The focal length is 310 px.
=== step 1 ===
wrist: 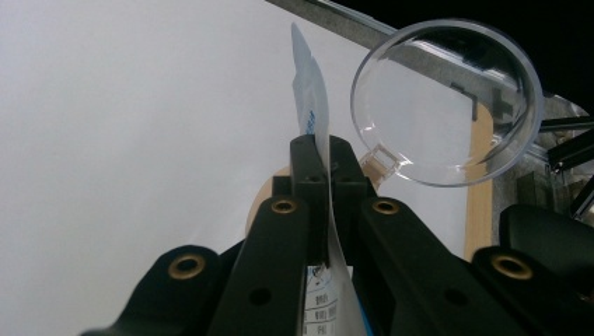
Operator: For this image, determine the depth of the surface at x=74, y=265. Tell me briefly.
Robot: The surface at x=74, y=265 sits 203 mm from the camera.
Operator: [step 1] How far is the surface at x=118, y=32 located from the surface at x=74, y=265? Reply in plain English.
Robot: Straight-line distance, the surface at x=118, y=32 to the surface at x=74, y=265: 219 mm.
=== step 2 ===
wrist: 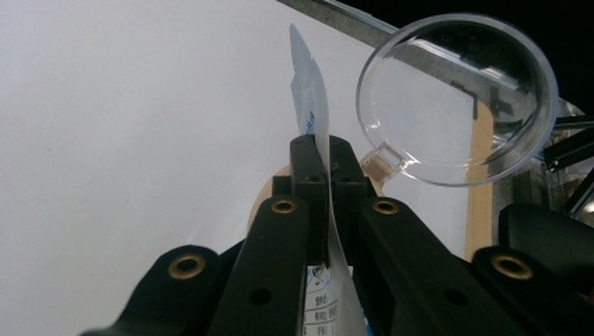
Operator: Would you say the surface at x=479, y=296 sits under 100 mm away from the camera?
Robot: Yes.
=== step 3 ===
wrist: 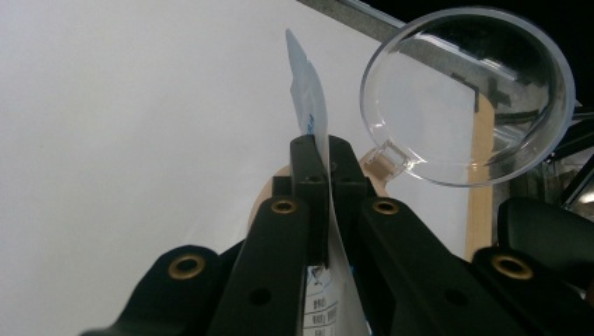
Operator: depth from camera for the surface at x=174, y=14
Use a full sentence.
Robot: Along the camera's viewing axis, the surface at x=174, y=14 is 298 mm out.
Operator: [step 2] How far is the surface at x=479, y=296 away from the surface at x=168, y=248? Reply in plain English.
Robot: Straight-line distance, the surface at x=479, y=296 to the surface at x=168, y=248: 210 mm.
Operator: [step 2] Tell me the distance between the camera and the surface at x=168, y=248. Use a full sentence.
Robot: The z-distance from the camera to the surface at x=168, y=248 is 218 mm.
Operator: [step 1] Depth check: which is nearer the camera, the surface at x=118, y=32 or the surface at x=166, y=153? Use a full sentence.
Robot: Checking the surface at x=118, y=32 against the surface at x=166, y=153, the one with less depth is the surface at x=166, y=153.
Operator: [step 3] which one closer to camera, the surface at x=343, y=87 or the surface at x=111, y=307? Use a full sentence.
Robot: Checking the surface at x=343, y=87 against the surface at x=111, y=307, the one with less depth is the surface at x=111, y=307.
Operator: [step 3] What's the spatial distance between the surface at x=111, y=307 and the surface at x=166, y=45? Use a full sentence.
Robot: The segment joining the surface at x=111, y=307 and the surface at x=166, y=45 has a length of 221 mm.
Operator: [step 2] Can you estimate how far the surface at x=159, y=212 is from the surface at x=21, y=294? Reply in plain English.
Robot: Straight-line distance, the surface at x=21, y=294 to the surface at x=159, y=212: 90 mm.
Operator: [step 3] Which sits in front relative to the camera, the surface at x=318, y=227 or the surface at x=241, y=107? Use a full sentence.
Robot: Looking at the surface at x=318, y=227 and the surface at x=241, y=107, what sits nearer the lens is the surface at x=318, y=227.
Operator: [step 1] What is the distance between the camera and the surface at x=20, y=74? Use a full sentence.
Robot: The distance from the camera to the surface at x=20, y=74 is 252 mm.
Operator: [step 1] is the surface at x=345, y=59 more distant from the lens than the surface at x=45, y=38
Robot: Yes.
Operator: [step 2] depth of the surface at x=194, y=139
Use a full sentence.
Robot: The distance from the camera to the surface at x=194, y=139 is 259 mm.
